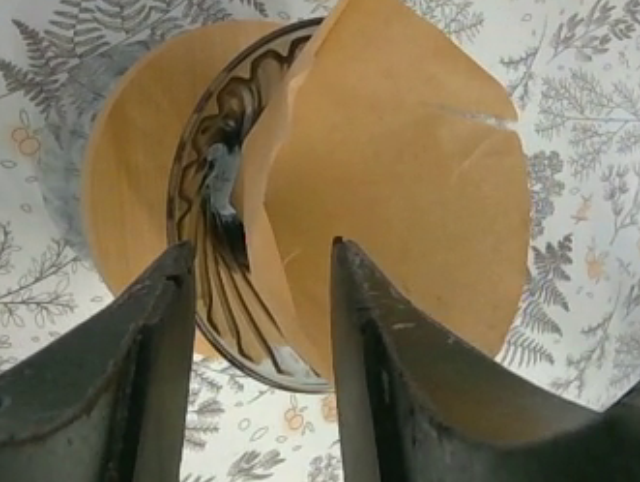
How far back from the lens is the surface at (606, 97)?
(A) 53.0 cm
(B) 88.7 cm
(A) 53.0 cm

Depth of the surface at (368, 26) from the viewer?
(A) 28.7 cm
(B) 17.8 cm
(B) 17.8 cm

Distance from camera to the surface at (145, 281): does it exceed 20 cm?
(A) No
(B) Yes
(A) No

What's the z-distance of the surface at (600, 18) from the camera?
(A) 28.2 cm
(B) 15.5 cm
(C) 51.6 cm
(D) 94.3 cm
(C) 51.6 cm

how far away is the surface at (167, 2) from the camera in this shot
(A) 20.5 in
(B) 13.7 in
(B) 13.7 in

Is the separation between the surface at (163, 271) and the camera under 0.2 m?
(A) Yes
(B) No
(A) Yes

